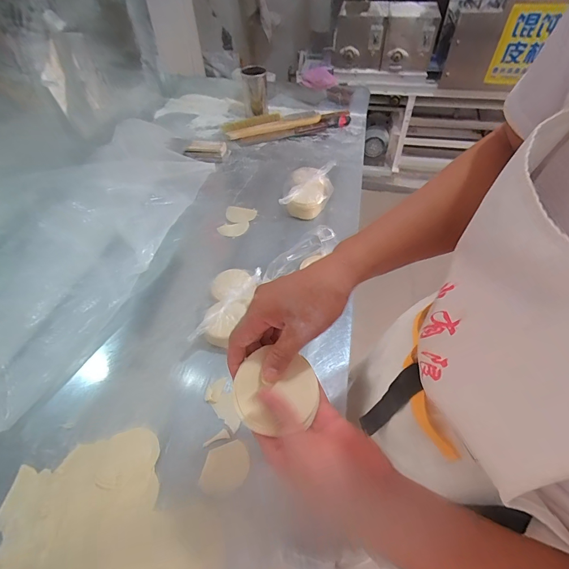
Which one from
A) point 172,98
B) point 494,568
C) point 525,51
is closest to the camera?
point 494,568

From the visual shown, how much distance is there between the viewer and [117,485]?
50.0 cm

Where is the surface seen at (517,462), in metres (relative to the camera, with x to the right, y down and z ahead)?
(0.127, 0.097, 0.180)

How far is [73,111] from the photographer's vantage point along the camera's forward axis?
867 mm

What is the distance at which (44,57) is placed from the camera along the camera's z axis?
29.67 inches

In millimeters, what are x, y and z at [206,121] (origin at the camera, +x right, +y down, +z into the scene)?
(-310, -648, 1315)

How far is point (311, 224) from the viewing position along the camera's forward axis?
92.4 cm

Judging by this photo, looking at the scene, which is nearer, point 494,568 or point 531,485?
point 531,485

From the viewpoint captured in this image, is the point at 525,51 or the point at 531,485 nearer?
the point at 531,485

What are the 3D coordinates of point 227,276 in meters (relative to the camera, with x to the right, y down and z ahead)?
(-0.125, -0.018, 0.724)

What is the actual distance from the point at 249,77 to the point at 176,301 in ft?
3.135

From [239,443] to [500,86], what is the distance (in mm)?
2404

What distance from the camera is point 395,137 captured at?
2.386 metres

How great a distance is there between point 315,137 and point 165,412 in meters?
1.071

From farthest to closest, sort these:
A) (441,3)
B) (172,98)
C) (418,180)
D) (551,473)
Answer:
(418,180), (441,3), (172,98), (551,473)

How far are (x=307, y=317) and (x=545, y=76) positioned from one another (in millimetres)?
277

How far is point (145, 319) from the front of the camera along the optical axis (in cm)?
71.0

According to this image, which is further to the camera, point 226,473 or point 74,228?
point 74,228

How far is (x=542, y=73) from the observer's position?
26.8 centimetres

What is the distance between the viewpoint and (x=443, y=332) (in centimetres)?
28.2

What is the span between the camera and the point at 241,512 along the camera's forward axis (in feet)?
1.596

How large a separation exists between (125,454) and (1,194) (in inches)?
22.66

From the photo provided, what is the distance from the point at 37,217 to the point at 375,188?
7.373 feet
